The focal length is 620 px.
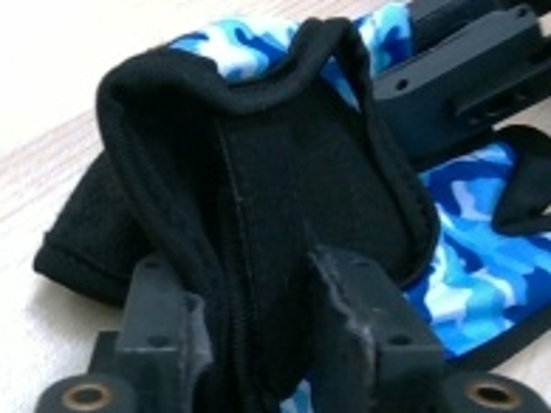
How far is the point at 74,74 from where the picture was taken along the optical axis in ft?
0.48

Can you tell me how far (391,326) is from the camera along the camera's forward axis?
7.6 cm

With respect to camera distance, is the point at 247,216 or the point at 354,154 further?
the point at 354,154

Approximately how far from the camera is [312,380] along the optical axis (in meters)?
0.09

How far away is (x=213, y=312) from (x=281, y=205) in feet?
0.06

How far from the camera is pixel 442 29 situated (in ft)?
0.50

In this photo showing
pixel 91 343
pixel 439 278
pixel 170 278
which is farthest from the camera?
pixel 439 278

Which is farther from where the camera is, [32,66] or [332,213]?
[32,66]

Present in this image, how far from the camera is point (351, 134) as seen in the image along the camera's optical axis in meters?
0.12

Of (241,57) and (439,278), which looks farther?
(439,278)

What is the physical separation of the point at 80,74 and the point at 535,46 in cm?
10.1

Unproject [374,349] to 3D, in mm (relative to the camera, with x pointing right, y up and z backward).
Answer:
(11, -17, -73)

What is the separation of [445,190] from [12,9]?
0.11m

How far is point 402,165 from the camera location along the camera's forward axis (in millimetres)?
130

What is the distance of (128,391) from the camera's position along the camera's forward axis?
6.6 centimetres

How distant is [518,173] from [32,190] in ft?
0.36

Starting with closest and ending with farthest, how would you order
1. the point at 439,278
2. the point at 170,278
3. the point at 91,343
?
the point at 170,278 → the point at 91,343 → the point at 439,278

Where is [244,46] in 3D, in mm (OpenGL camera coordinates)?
(-5, 24, -95)

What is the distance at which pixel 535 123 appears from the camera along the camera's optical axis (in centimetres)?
19.1

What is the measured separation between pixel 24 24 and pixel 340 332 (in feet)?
0.38

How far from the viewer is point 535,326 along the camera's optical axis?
0.14 meters

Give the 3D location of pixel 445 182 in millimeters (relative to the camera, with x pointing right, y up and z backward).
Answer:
(38, 5, -147)

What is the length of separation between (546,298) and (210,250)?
83 millimetres
